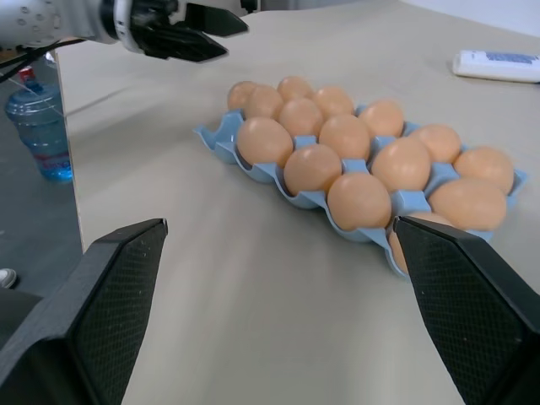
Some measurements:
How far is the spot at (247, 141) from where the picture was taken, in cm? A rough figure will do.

27

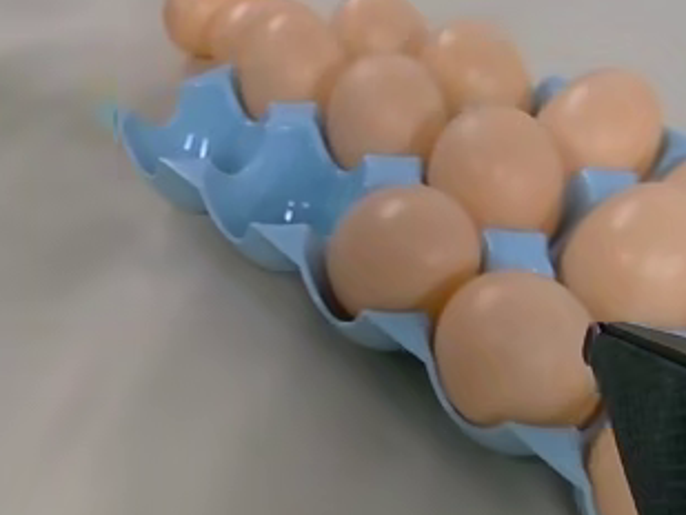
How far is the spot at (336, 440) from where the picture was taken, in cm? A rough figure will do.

25

